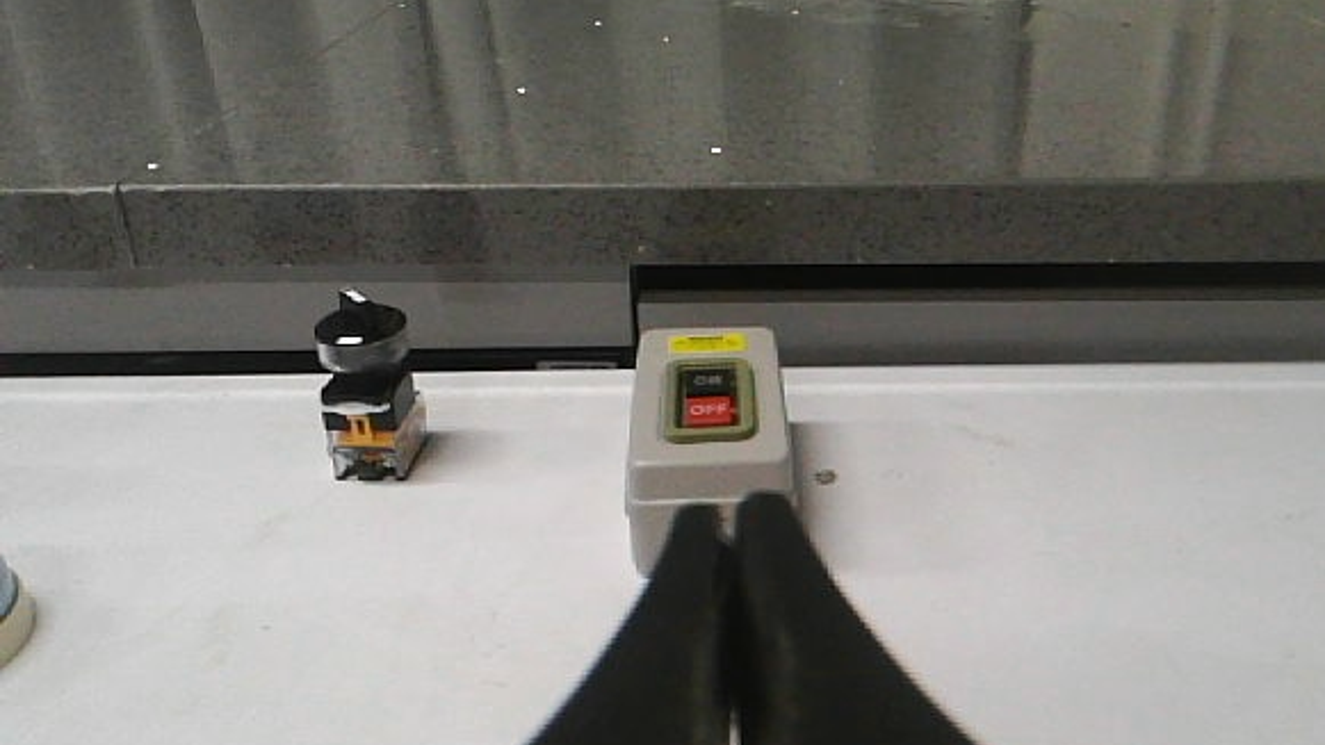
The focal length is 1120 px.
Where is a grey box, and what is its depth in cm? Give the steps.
Pixel: (708, 447)
Edge pixels: (628, 453), (790, 425)
Apparent span = √((790 − 628)² + (453 − 425)²) = 164 px
True span ≈ 5.8 cm
Depth = focal length × true span / apparent span = 1120 × 5.8 / 164 = 39.6 cm
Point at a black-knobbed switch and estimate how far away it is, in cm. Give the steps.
Pixel: (372, 390)
Edge pixels: (363, 295), (378, 479)
Apparent span = √((378 − 363)² + (479 − 295)²) = 185 px
True span ≈ 7.5 cm
Depth = focal length × true span / apparent span = 1120 × 7.5 / 185 = 45.4 cm
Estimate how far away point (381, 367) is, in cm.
43.6
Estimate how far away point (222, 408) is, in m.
0.51
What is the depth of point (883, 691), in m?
0.08
